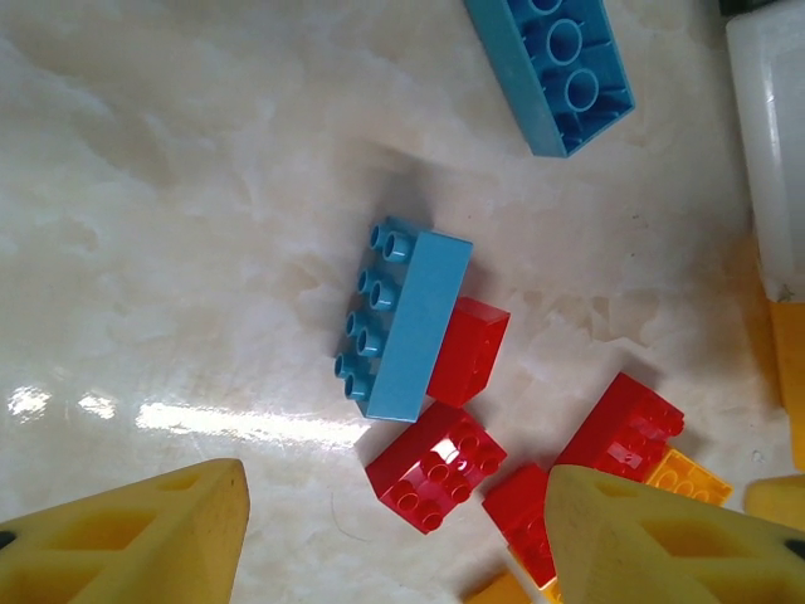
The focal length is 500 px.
the red lego at (x=429, y=471) lateral side relative to the gripper	right
the long blue brick at (x=409, y=286) in-plane TCP correction	right 0.3 cm, then up 1.1 cm
the long blue brick at (x=409, y=286) z distance from camera	15.1 cm
